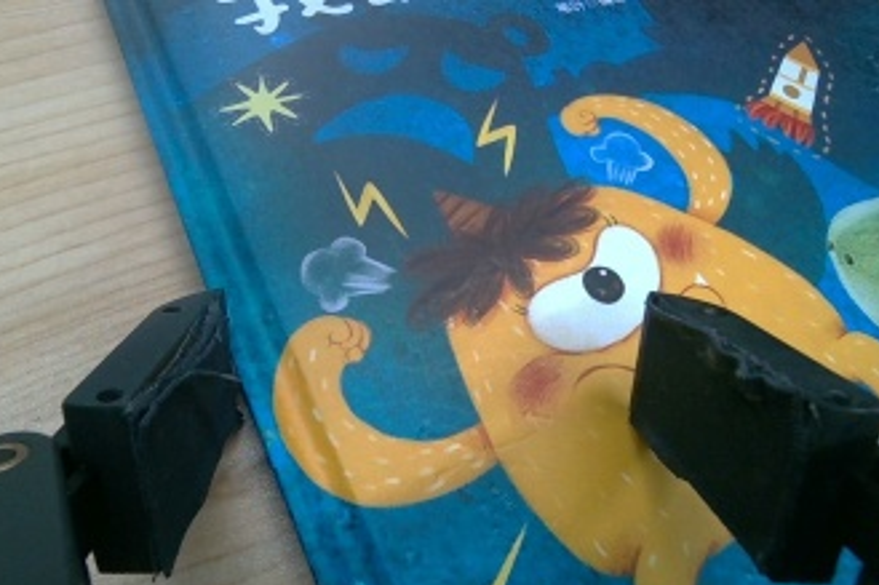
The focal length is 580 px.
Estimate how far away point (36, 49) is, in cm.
14.1
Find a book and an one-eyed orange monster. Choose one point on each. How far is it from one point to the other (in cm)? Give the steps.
Book: pixel (468, 166), depth ≈ 11.9 cm
One-eyed orange monster: pixel (551, 263), depth ≈ 10.7 cm
Gap in the image plane ≈ 2.5 cm
Depth gap = 11.9 − 10.7 = 1.2 cm
Distance = √(gap in the image plane² + depth gap²) = √(2.5² + 1.2²) = 2.8 cm
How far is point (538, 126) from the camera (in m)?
0.13
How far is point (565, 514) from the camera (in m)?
0.09
